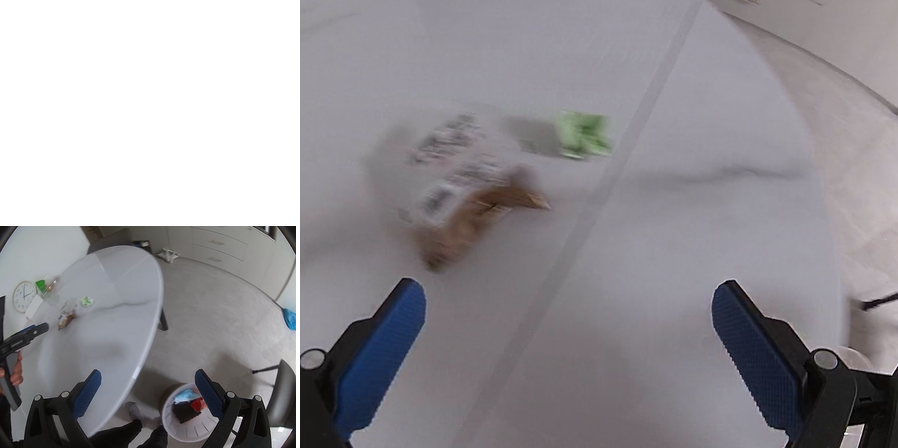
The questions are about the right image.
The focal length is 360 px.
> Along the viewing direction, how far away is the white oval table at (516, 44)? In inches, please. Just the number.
12.5
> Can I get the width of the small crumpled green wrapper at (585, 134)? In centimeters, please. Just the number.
3.7
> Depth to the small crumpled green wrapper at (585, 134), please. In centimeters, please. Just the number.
26.1
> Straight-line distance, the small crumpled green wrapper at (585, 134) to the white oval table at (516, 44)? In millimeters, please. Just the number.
131
